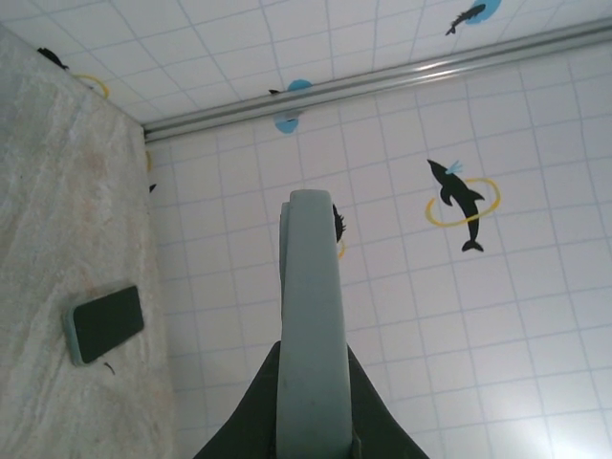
How far from the camera would you say point [359, 196] is?
[A] 1335 mm
[B] 199 mm
[C] 375 mm
[D] 707 mm
D
between point [112, 209] and point [493, 202] which is further from camera
[A] point [112, 209]
[B] point [493, 202]
B
What distance is point [229, 337] from the camera at?
[A] 3257 mm
[B] 710 mm
[C] 1180 mm
[D] 1960 mm
B
Estimate the camera's range to point [392, 380].
[A] 1402 mm
[B] 2940 mm
[C] 668 mm
C
Could you estimate how far point [382, 308] is from the camera?
[A] 683 mm
[B] 443 mm
A
the depth at point [174, 104]?
[A] 3534 mm
[B] 1194 mm
[C] 694 mm
[D] 2054 mm
C
